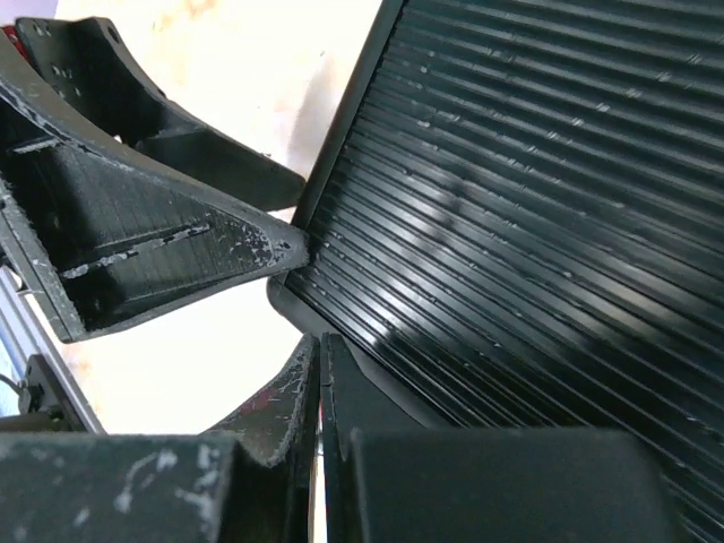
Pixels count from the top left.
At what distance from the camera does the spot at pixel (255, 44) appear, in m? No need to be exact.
0.30 m

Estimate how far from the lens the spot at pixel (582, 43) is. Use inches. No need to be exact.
5 in

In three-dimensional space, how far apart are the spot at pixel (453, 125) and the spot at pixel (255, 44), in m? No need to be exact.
0.20 m

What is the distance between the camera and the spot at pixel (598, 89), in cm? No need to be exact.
12 cm

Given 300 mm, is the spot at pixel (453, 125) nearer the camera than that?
yes

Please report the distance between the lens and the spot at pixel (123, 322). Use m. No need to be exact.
0.16 m

